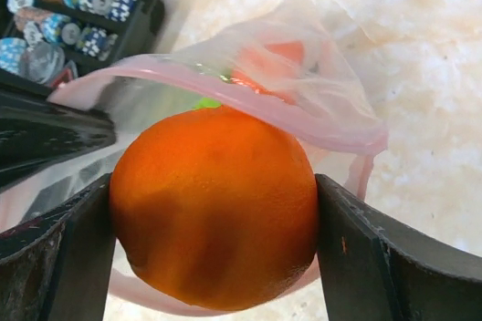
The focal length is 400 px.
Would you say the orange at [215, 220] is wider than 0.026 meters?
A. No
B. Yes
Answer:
B. Yes
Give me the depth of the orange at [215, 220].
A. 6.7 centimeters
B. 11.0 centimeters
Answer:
B. 11.0 centimeters
